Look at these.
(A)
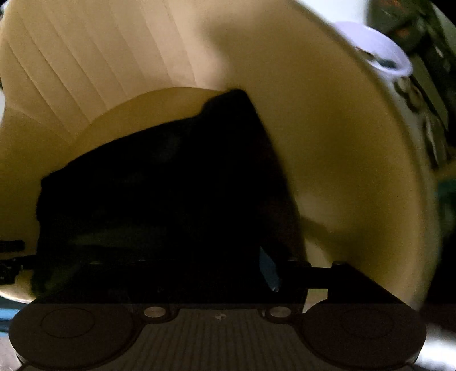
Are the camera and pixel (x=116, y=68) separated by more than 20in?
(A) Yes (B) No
B
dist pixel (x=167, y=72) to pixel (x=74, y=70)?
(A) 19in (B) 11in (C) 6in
C
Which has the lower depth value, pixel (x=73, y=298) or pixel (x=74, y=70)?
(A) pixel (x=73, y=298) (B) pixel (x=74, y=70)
A
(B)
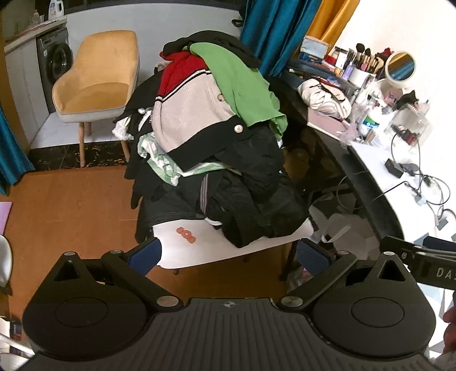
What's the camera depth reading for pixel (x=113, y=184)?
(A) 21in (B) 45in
B
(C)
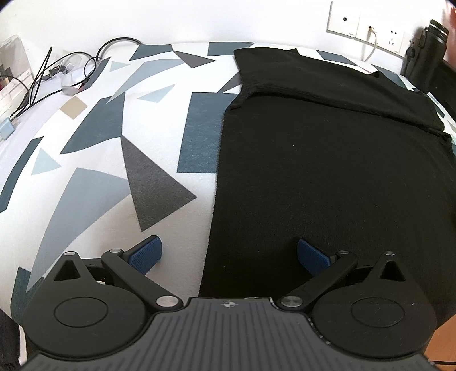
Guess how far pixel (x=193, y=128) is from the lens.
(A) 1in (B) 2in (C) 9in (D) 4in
C
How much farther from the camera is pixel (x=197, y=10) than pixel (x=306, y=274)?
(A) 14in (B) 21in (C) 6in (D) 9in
D
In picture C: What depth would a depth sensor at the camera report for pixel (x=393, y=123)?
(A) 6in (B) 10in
B
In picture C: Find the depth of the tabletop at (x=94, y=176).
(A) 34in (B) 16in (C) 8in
C
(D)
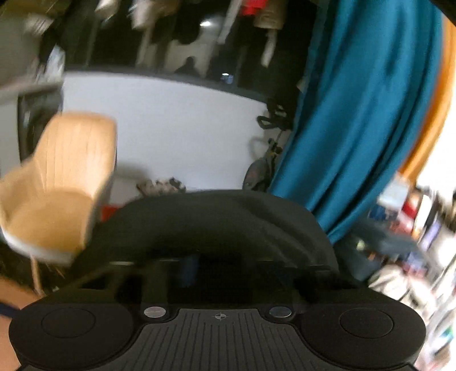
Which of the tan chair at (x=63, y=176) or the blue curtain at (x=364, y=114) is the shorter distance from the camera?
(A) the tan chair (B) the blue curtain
B
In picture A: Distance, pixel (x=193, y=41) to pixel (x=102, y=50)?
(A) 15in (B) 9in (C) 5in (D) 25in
C
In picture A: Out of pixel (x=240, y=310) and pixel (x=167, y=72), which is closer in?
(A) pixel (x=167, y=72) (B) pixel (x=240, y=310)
B
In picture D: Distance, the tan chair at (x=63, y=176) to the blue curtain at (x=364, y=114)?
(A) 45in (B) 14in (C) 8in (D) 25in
A
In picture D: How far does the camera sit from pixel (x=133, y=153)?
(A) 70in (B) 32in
A
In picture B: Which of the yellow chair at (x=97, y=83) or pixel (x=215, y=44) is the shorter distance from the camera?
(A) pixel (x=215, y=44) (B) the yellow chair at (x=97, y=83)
A
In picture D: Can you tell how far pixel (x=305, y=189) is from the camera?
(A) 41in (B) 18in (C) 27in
B
